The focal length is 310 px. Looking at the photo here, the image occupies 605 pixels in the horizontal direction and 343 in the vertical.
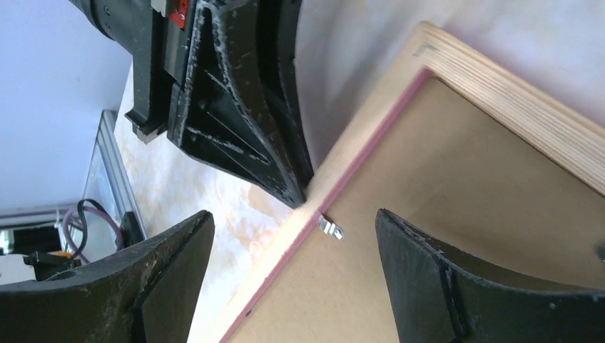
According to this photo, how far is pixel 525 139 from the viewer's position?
117 mm

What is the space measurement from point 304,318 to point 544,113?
0.178 metres

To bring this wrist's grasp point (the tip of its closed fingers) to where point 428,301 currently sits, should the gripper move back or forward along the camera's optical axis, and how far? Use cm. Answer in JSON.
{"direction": "back", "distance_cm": 5.9}

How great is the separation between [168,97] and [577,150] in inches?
6.67

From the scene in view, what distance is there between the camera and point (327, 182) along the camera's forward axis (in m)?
0.176

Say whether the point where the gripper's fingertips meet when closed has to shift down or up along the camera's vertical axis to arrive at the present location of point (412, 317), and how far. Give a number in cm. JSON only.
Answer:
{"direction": "down", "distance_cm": 2.8}

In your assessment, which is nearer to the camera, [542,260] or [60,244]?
[542,260]

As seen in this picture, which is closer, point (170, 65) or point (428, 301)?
point (428, 301)

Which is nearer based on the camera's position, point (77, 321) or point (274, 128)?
point (77, 321)

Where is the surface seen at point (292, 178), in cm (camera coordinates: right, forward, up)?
(-0.6, 17.4, -0.3)

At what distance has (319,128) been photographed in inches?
8.03

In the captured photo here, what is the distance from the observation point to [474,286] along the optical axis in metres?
0.067

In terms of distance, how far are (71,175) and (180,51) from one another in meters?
0.654

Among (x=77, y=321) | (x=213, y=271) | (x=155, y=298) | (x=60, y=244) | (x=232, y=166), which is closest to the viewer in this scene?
(x=77, y=321)

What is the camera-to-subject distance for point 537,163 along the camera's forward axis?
11.9 cm

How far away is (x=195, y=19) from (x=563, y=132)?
13.6 centimetres

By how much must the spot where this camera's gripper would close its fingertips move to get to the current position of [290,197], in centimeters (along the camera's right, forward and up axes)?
(-0.3, 3.4, 0.6)

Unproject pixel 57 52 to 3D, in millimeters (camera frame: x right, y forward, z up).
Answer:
(-355, 441, 175)

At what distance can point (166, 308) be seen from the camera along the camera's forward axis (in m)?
0.096

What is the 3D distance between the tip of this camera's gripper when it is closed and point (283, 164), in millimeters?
31

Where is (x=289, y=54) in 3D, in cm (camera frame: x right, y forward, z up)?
(-0.7, 15.8, 6.1)

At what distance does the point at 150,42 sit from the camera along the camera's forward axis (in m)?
0.122

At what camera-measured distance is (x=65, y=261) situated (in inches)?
14.45

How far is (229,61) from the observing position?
4.71 inches

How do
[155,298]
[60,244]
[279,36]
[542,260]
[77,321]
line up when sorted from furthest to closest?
[60,244]
[279,36]
[542,260]
[155,298]
[77,321]

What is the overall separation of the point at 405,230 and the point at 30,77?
0.578m

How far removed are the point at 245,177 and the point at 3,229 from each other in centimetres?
68.7
